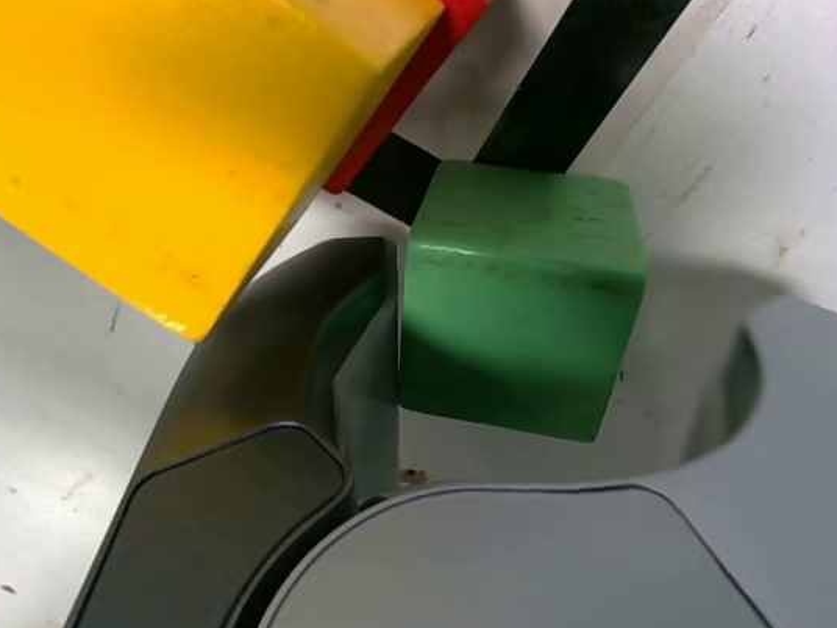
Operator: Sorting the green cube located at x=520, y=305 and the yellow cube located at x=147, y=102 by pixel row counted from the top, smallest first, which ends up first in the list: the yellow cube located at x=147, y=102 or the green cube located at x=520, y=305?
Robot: The yellow cube
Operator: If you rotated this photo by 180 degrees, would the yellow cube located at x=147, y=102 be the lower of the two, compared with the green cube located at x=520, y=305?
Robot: Yes
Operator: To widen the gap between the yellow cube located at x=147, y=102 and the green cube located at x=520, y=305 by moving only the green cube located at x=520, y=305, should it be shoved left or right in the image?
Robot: Right
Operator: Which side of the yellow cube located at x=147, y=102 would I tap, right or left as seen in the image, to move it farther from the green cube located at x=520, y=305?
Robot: Right
